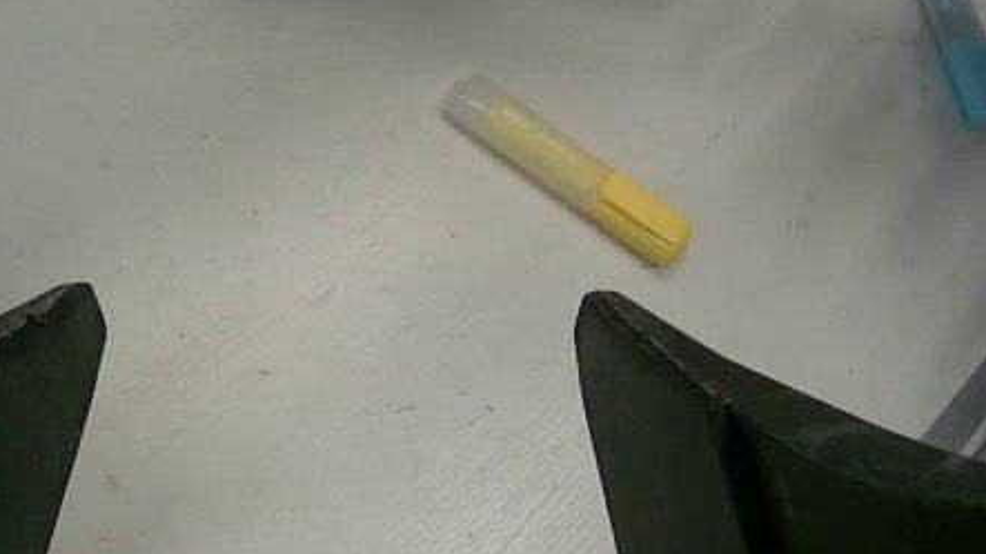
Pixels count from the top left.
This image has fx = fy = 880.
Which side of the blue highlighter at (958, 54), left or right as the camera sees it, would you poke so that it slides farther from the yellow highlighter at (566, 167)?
left

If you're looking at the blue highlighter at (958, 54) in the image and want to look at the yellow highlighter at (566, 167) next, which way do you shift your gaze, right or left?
left

